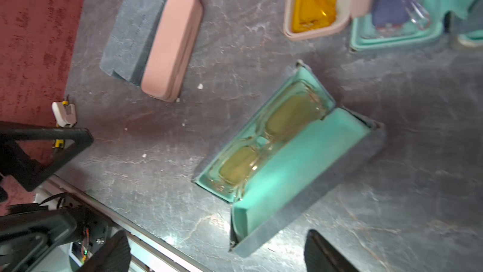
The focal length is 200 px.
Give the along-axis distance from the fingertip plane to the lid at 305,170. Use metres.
The lid at 305,170: 0.113 metres.
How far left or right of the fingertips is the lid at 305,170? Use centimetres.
9.4 centimetres to the right, roughly.
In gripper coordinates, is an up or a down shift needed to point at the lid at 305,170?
Go down.
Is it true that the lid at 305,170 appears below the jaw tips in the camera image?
No.
